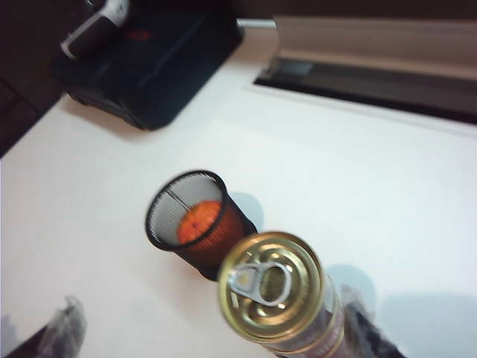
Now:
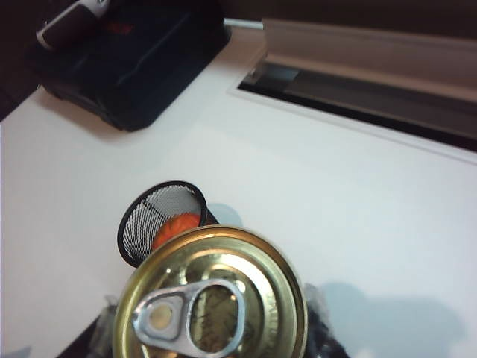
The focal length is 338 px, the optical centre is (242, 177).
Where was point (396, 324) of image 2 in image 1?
[415, 299]
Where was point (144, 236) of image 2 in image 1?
[169, 222]
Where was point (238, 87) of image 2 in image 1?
[254, 83]
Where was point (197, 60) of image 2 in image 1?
[212, 59]
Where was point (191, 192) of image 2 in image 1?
[213, 179]
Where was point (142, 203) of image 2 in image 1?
[166, 192]
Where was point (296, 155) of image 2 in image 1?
[311, 144]
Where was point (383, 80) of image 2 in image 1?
[395, 68]
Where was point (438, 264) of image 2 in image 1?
[456, 240]
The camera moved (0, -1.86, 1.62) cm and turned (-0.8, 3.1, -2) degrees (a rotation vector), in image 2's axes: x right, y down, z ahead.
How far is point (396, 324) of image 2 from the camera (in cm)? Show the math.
Same point in image 1: (415, 299)
Lens distortion: small
Corrected for the turn = (415, 299) rotated by (0.8, -3.1, 2) degrees = (388, 296)
Disparity in y = 296 - 324 = -28 px
Pixels from centre = 296 - 177 = 119 px
Depth = (focal length * move down - pixels from centre * move ahead) / disparity = (338 * (-1.86) - 119 * 1.62) / (-28) = (-628.68 - 192.78) / (-28) = -821.46 / (-28) = 29.3 cm
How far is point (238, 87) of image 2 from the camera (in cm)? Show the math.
Same point in image 1: (254, 83)
Lens distortion: small
Corrected for the turn = (254, 83) rotated by (0.8, -3.1, 2) degrees = (239, 78)
Disparity in y = 78 - 87 = -9 px, too small to triangulate
Depth by eye ≈ 56.0 cm
